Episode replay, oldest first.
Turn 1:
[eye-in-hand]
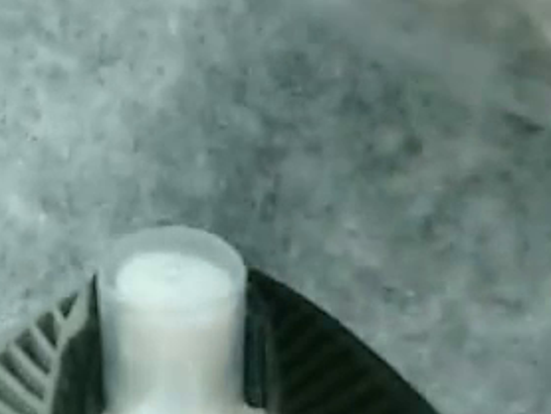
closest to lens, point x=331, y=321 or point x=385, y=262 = point x=331, y=321
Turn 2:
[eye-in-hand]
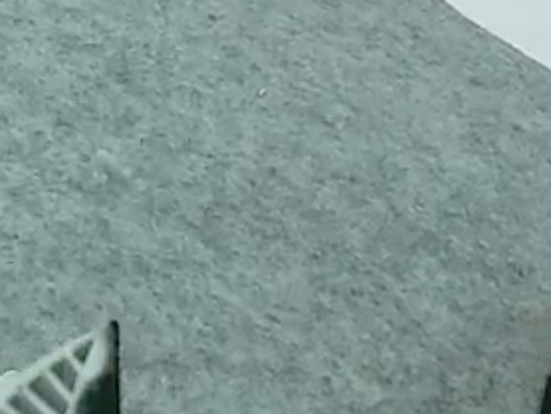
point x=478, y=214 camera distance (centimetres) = 29
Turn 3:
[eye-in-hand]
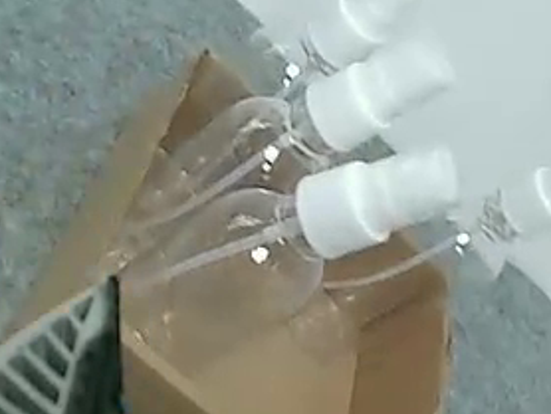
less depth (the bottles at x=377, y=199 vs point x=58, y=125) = bottles at x=377, y=199
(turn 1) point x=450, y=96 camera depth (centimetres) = 13
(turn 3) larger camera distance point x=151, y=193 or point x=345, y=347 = point x=345, y=347
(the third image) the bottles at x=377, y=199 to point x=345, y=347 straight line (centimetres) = 13
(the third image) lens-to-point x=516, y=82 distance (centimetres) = 51
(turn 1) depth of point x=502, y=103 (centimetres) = 14
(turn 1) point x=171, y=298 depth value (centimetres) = 11
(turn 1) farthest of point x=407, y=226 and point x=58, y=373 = point x=407, y=226
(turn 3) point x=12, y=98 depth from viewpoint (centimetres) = 30
